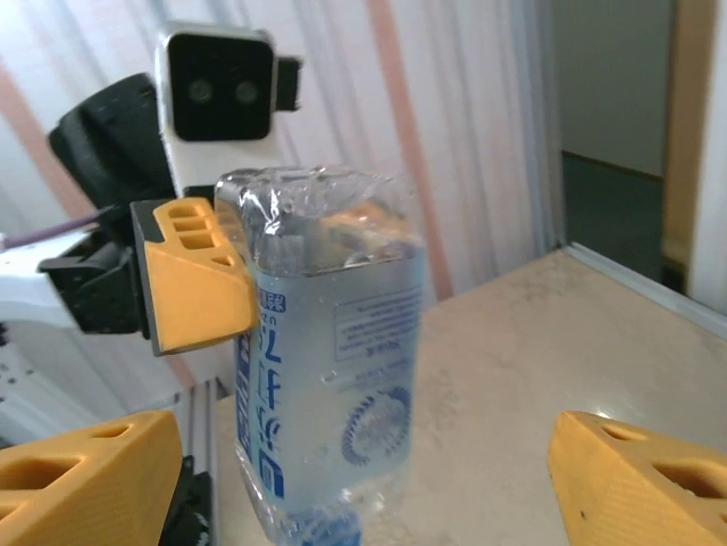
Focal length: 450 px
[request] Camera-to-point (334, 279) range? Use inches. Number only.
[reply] 4.7
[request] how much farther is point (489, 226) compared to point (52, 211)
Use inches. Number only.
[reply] 9.4
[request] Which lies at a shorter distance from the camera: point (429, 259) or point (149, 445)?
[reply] point (149, 445)
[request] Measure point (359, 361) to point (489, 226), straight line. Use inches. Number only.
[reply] 31.7
